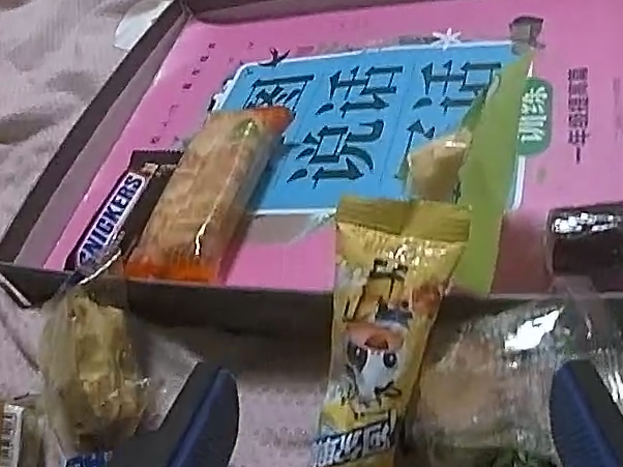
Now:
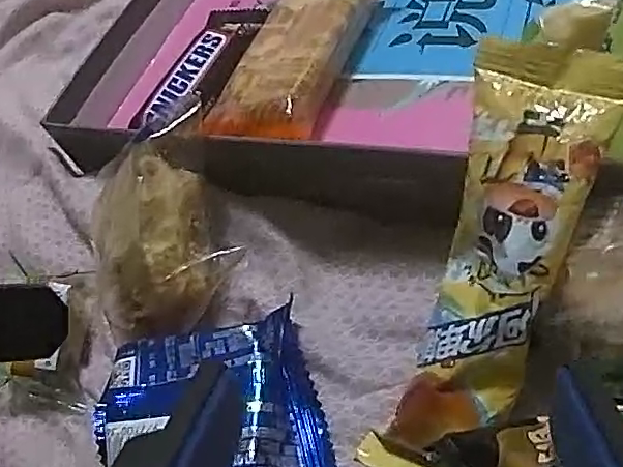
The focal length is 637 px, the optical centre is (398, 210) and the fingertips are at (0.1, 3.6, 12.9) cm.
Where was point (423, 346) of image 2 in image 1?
[312, 454]
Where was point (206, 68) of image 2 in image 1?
[129, 210]
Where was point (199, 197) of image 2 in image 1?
[125, 330]
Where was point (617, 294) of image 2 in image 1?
[460, 408]
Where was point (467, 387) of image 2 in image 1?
out of view
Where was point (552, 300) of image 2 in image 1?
[408, 415]
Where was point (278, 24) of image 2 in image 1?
[188, 169]
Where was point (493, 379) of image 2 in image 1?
out of view
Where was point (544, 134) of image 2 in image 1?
[391, 279]
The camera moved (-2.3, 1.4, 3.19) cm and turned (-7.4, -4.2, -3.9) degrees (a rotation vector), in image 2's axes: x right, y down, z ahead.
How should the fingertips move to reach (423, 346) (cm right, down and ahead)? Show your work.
Same point in image 1: (312, 454)
Lens distortion: too large to triangulate
Depth by eye ≈ 15.4 cm
Right of the camera = (x - centre x) * depth / focal length = (423 - 398) * 15.4 / 637 = 0.6 cm
Down from the camera = (y - centre y) * depth / focal length = (346 - 210) * 15.4 / 637 = 3.3 cm
Offset = (right, down, depth) - fingertips = (0.6, 3.3, 15.4) - (0.1, 3.6, 12.9) = (0.5, -0.3, 2.5) cm
Between the fingers? no
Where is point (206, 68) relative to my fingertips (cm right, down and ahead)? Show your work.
Same point in image 1: (129, 210)
Lens distortion: too large to triangulate
Depth by eye ≈ 24.3 cm
Right of the camera ≈ -7.7 cm
Down from the camera ≈ -5.7 cm
Offset = (right, down, depth) - fingertips = (-7.7, -5.7, 24.3) - (0.1, 3.6, 12.9) = (-7.8, -9.3, 11.4) cm
Between the fingers? no
